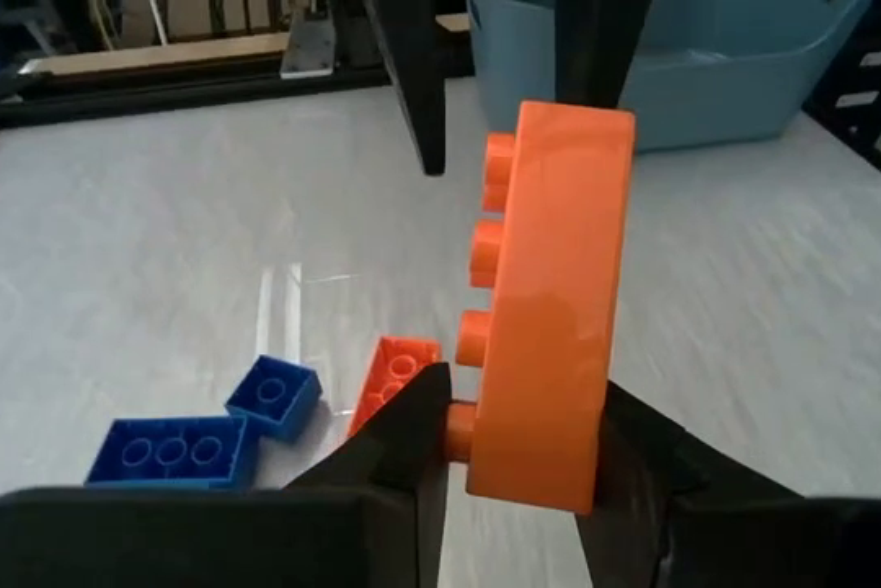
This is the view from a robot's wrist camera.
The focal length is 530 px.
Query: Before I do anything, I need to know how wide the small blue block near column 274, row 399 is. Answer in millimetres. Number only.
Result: 36
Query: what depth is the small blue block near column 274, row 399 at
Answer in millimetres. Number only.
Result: 245
